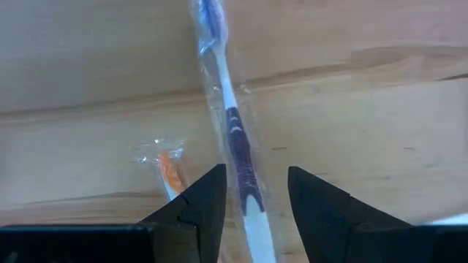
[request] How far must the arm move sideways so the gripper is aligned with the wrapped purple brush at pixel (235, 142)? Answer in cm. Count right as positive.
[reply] -1.0
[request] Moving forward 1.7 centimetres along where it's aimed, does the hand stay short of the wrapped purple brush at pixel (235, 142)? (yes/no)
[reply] Yes.
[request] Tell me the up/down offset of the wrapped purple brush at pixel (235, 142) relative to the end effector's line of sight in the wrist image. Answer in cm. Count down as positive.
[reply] -0.4
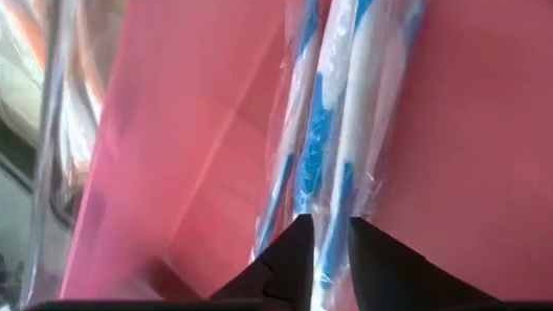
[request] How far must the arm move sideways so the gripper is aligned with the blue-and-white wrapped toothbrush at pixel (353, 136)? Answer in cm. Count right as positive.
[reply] +0.8
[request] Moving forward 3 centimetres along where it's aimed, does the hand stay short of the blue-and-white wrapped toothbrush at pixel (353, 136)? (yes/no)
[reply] No.
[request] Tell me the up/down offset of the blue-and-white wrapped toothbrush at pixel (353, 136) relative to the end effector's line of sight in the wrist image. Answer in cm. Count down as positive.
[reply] -2.7
